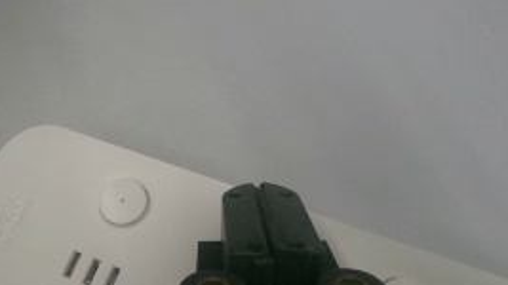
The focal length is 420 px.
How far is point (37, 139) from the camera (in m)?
0.135
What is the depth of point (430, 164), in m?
0.161
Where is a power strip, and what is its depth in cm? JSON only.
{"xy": [65, 261], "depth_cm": 12.2}
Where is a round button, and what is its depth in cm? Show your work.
Position in the image: (124, 196)
Edge pixels: (99, 202), (147, 202)
Apparent size = 147 - 99 = 48 px
True size: about 1.5 cm
Distance = focal length * true size / apparent size = 420 * 1.5 / 48 = 13.1 cm
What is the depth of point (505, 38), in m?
0.179
